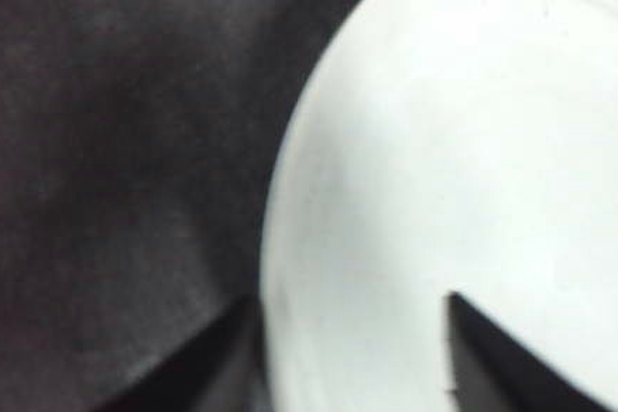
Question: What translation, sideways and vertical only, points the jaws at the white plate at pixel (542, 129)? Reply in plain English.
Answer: Roughly 57 mm right and 10 mm up.

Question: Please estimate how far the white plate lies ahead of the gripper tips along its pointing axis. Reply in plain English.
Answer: About 83 mm.

